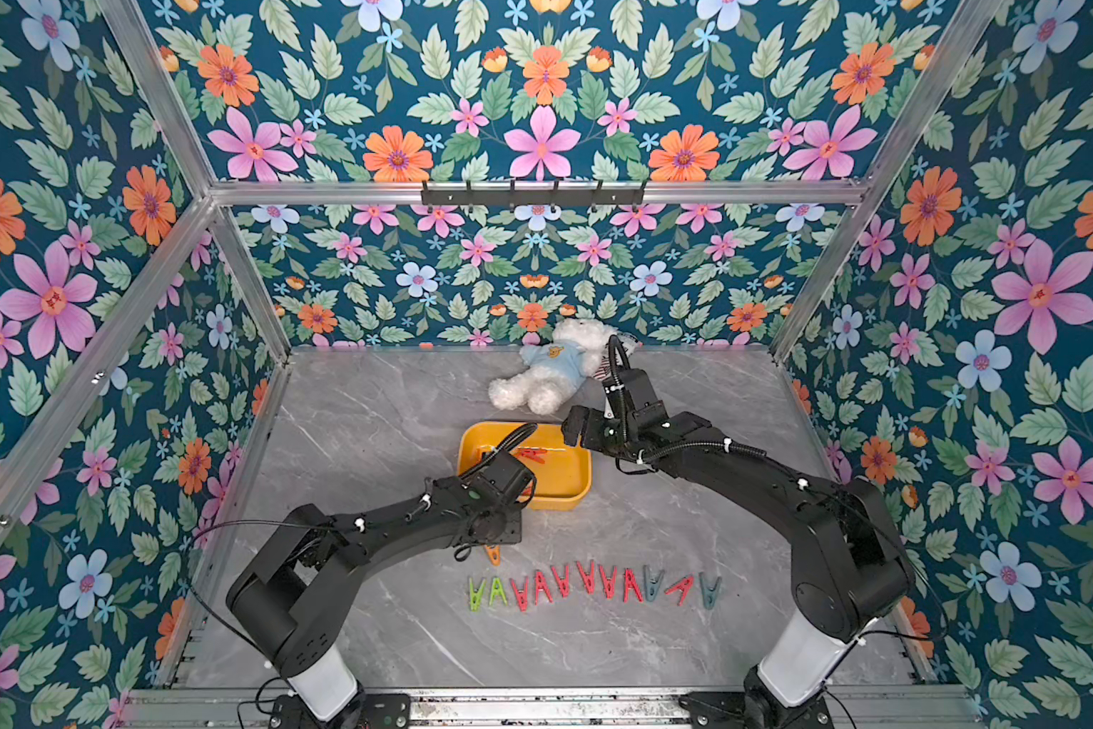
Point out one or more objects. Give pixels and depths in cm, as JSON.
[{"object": "aluminium base rail", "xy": [145, 725], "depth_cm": 76.6}, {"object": "black hook rail", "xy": [470, 198], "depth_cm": 93.6}]
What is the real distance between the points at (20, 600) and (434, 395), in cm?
71.7
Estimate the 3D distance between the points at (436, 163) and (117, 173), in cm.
48.0
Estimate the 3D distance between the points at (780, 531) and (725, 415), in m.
0.606
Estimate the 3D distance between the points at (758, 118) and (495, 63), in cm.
44.1
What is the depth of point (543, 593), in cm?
87.1
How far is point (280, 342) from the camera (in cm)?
122.5
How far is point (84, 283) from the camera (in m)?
0.707
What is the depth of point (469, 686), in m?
0.799
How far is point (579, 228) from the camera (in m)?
1.027
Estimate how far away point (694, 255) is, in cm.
108.1
